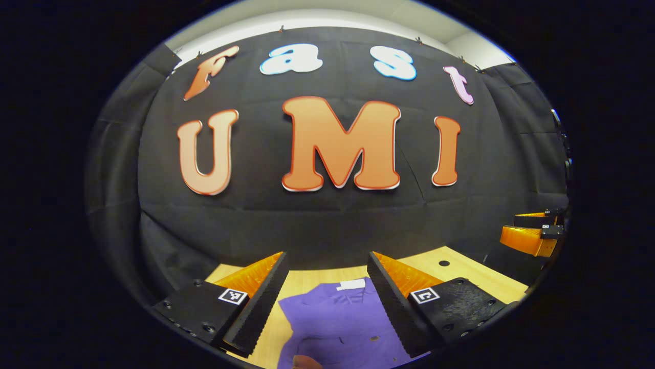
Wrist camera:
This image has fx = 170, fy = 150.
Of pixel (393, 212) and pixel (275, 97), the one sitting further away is pixel (393, 212).
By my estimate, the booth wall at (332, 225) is 55.7 cm from the camera.
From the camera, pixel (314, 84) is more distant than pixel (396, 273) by 36.5 cm.
